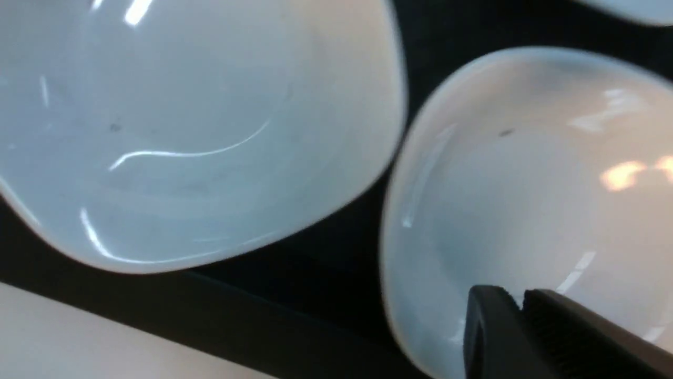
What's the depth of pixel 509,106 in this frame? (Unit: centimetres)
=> 17.6 cm
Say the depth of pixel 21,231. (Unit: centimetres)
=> 13.6 cm
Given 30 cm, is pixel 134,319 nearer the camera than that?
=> Yes
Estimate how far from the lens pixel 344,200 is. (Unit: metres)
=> 0.155 m
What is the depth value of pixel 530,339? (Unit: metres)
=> 0.093 m
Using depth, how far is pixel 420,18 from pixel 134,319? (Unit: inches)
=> 5.4 in
